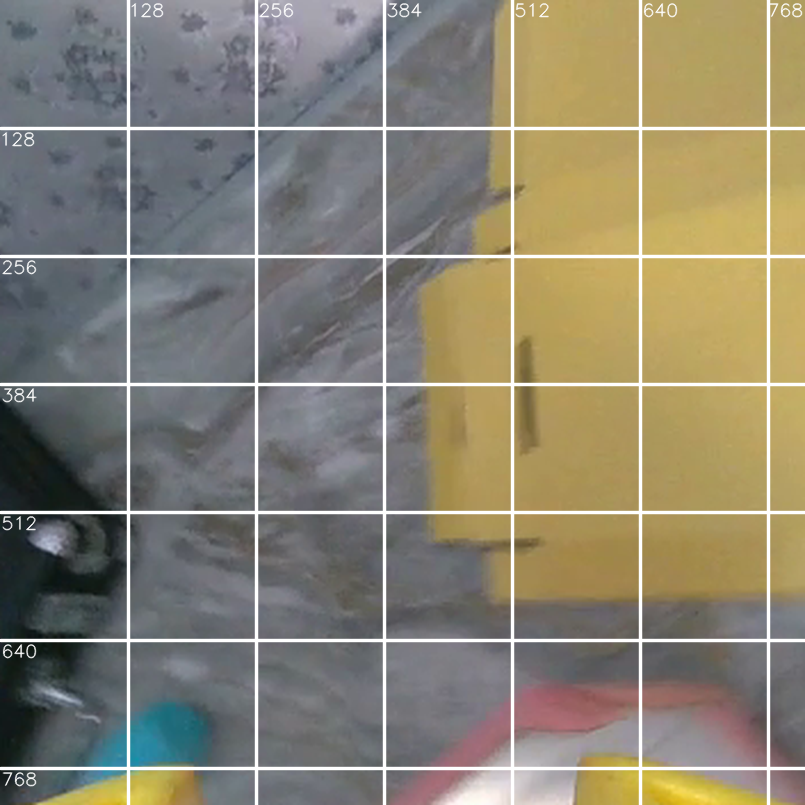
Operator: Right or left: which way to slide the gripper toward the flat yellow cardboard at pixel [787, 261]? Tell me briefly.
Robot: Easy: right.
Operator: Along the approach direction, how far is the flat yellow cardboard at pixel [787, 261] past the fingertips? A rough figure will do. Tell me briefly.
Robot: I'd say 0.27 metres.
